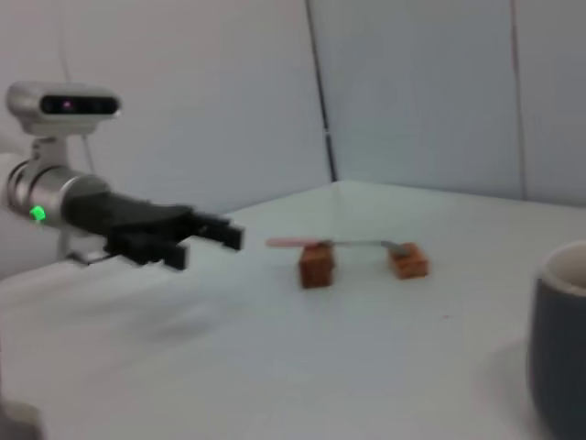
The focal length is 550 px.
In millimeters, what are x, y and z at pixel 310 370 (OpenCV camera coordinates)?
(8, 106, 392)

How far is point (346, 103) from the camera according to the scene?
3.124 ft

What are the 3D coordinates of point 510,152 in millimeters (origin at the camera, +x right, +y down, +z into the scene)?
(268, -87, 708)

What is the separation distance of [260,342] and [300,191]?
584 millimetres

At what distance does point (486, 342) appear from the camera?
15.33 inches

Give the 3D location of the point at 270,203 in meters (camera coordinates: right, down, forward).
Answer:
(-0.051, -0.032, 0.973)

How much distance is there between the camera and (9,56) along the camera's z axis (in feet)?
2.571

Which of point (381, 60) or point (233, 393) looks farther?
point (381, 60)

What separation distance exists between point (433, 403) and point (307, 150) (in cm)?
71.4

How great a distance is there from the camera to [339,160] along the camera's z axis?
1.022m

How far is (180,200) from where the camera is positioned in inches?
36.24

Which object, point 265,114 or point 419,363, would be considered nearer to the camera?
point 419,363

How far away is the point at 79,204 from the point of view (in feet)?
1.550

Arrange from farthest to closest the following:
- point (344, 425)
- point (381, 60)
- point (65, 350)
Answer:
point (381, 60)
point (65, 350)
point (344, 425)

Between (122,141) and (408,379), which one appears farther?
(122,141)

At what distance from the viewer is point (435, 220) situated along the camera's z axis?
27.25 inches

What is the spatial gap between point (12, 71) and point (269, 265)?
0.477 m

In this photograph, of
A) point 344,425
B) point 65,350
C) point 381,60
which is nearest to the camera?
point 344,425

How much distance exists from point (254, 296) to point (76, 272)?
0.325m

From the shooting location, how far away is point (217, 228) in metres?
0.490

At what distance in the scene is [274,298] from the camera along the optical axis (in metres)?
0.535

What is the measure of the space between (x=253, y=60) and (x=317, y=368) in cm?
66.0

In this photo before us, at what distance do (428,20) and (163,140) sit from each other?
440 millimetres
